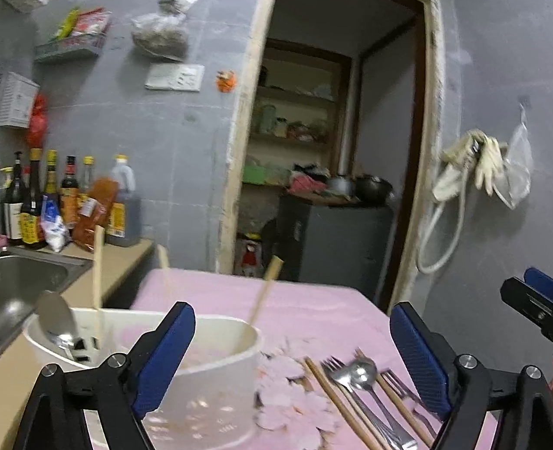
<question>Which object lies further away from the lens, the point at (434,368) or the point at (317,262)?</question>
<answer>point at (317,262)</answer>
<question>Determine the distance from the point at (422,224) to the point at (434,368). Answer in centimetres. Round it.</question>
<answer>98</answer>
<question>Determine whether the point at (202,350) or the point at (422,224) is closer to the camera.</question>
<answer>point at (202,350)</answer>
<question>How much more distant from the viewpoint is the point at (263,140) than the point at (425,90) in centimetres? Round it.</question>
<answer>118</answer>
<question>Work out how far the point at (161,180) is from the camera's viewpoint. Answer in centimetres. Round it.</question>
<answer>73</answer>
